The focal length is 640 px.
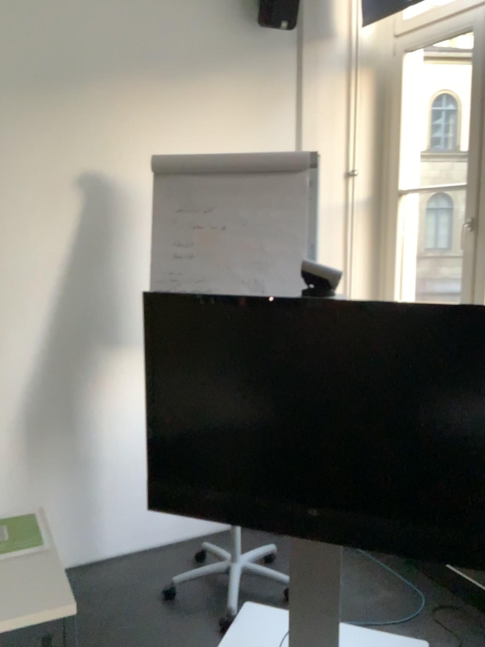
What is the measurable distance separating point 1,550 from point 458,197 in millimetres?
3208

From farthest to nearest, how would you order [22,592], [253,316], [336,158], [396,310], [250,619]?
1. [336,158]
2. [250,619]
3. [253,316]
4. [396,310]
5. [22,592]

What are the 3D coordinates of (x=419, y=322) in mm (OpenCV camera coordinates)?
(550, -4, 1988)

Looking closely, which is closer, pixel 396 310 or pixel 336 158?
pixel 396 310

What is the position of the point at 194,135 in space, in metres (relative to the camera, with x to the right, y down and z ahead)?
(-0.23, -0.92, 3.09)

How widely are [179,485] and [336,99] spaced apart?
222cm

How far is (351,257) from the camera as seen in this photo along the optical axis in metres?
3.63

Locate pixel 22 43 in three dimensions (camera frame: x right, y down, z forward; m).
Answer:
(-0.93, -1.19, 2.67)

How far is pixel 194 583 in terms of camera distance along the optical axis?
9.30 feet

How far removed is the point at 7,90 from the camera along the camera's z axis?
8.77 feet

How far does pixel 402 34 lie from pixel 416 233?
1.09m

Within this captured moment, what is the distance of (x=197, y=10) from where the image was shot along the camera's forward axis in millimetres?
3018

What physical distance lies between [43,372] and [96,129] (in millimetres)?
1136

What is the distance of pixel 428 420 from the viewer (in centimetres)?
202

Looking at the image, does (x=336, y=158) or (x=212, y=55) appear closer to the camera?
(x=212, y=55)

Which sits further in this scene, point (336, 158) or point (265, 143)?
point (336, 158)

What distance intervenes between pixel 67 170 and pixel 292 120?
1.22 metres

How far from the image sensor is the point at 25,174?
2.76m

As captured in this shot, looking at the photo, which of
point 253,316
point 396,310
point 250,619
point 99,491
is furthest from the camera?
point 99,491

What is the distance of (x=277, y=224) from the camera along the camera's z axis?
8.90 ft

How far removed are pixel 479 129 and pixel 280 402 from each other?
1.69 metres

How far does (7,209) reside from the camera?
274cm

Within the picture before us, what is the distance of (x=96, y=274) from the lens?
2.96 m
